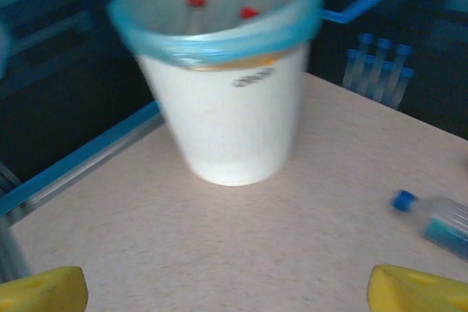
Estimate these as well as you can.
If this photo were cropped to just its right half, would most of the blue-capped bottle at pixel (x=445, y=222) survive the crop? Answer: yes
Hit the blue-capped bottle at pixel (x=445, y=222) sideways toward the farthest side edge of the frame. Which way is that, left or right? Answer: left
